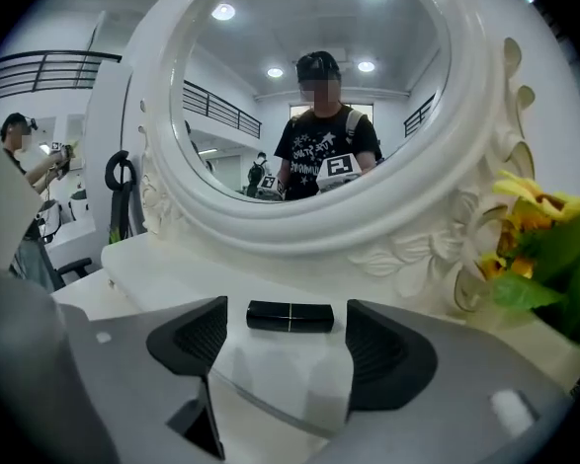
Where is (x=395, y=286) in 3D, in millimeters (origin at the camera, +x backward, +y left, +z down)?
(-122, -101, 53)

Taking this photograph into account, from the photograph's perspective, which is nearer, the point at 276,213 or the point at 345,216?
the point at 345,216

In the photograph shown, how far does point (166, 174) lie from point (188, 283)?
0.167 meters

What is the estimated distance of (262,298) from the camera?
0.513ft

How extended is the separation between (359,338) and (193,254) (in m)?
0.258

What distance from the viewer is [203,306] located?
6.7cm

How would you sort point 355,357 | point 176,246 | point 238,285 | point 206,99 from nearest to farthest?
point 355,357, point 238,285, point 176,246, point 206,99

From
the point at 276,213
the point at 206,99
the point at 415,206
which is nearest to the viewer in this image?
the point at 415,206

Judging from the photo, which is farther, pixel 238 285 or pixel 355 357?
pixel 238 285

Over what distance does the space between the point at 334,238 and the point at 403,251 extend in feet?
0.208

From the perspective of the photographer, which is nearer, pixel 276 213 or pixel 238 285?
pixel 276 213

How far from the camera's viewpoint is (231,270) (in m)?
0.197

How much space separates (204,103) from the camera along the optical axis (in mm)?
2557

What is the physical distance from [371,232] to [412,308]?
0.098 metres

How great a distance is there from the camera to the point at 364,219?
0.106 meters

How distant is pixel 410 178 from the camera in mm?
85

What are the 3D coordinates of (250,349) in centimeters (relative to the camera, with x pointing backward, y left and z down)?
(-10.1, 3.2, 9.6)

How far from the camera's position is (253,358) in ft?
0.309

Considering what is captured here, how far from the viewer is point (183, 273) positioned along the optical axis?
185 millimetres

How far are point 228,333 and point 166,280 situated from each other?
5.01 inches

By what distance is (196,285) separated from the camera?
0.167 metres

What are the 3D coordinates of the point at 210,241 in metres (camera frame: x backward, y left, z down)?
(-0.198, 0.112, 0.014)

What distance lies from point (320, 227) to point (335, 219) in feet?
0.045
